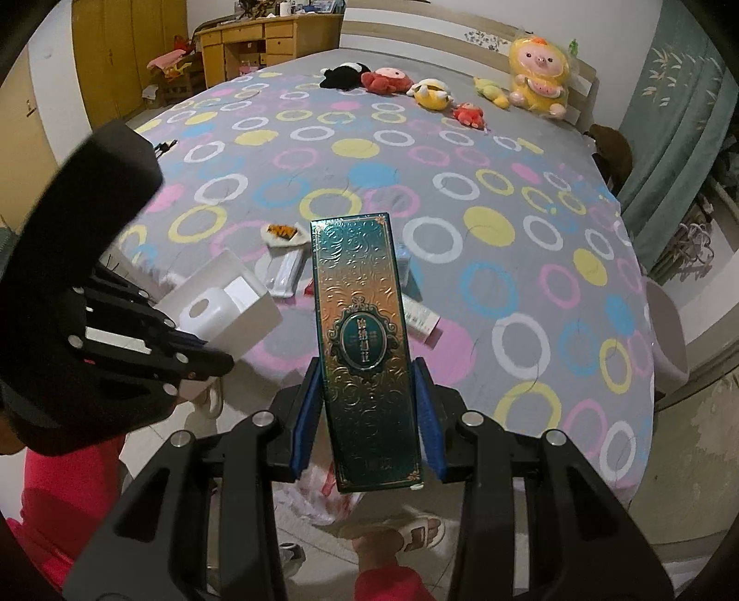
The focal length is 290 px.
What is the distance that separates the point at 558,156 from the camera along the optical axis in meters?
0.824

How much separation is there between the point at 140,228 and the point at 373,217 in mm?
545

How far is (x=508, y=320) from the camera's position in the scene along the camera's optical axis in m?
0.391

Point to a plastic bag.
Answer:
[324,494]

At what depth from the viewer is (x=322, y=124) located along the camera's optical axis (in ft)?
2.227

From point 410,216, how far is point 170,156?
2.157ft

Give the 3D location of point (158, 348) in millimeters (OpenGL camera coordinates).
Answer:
(-115, -28, -122)

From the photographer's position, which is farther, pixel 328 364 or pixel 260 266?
pixel 260 266

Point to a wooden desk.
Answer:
(258, 41)

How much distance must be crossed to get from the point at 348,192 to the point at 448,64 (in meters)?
1.697

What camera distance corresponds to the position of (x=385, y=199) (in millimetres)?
508

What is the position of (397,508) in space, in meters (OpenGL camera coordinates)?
(0.073, -0.543, -0.582)

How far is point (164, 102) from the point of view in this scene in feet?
6.240

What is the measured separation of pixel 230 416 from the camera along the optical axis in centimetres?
29.3

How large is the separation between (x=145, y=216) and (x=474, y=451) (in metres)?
0.639

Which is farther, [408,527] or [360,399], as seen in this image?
[408,527]

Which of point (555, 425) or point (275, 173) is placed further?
point (275, 173)

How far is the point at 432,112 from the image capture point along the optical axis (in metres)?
0.838

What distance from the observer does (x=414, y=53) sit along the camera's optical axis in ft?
4.592
